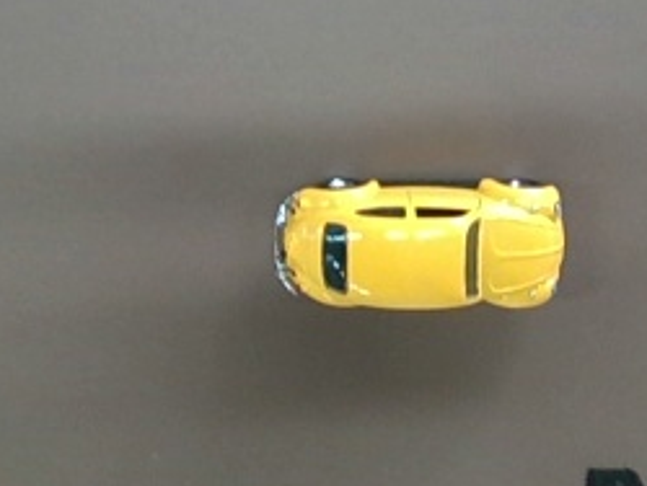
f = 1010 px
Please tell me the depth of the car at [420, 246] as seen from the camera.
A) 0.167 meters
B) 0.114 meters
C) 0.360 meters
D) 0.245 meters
C
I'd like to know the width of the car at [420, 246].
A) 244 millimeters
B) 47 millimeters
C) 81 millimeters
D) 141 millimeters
B
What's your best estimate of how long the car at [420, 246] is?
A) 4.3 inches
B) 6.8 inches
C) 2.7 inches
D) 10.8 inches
A
